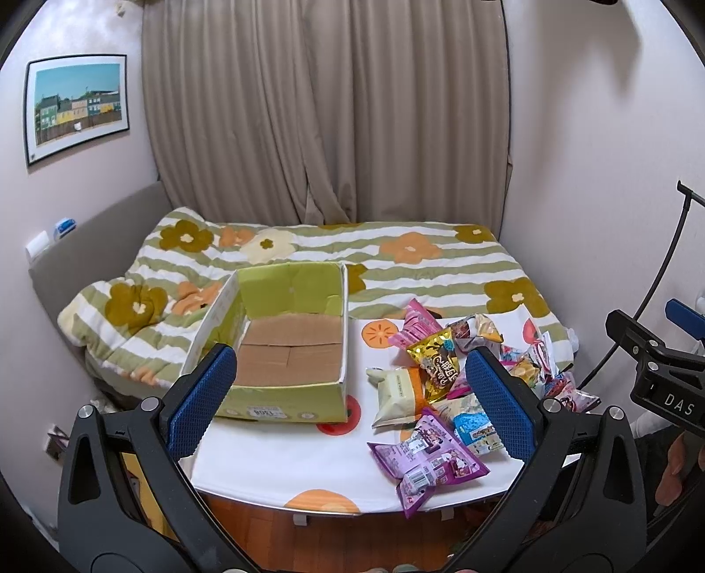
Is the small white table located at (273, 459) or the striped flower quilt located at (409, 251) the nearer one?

The small white table.

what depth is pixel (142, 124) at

113.6 cm.

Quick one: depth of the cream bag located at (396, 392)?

39.1 cm.

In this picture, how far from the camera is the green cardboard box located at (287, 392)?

32.8 cm.

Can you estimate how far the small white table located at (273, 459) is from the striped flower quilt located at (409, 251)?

105.9 cm.

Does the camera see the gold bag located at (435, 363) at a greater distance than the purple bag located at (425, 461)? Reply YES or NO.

YES.

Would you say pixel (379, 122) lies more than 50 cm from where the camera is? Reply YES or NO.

YES.

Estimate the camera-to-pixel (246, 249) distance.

126.7 cm.

